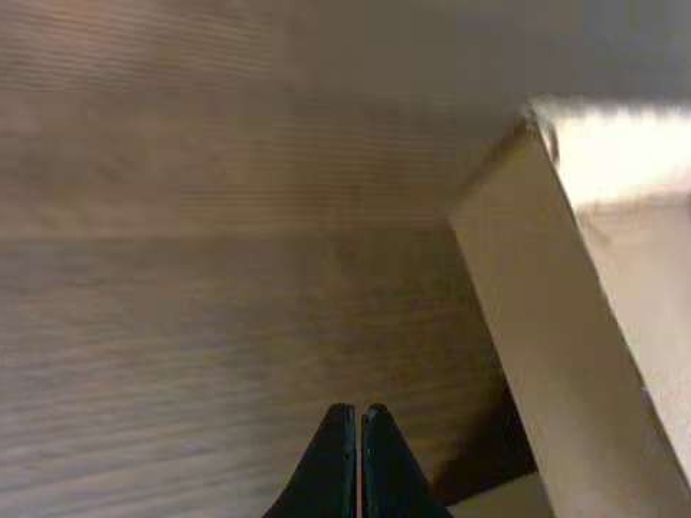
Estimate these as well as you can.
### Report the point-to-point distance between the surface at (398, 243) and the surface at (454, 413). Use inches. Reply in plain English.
That's roughly 3.0 in.

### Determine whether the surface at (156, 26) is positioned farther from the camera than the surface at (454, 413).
nope

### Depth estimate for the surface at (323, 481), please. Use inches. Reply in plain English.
Around 2.5 in.

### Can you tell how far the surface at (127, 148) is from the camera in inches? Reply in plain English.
It's about 5.5 in away.

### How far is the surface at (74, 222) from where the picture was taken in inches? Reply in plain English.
Around 5.3 in.

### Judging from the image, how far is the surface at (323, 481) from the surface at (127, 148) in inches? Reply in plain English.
My estimate is 4.6 in.

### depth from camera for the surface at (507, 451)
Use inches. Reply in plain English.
Roughly 8.0 in from the viewpoint.

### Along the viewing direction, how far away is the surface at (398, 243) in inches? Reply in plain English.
About 7.0 in.

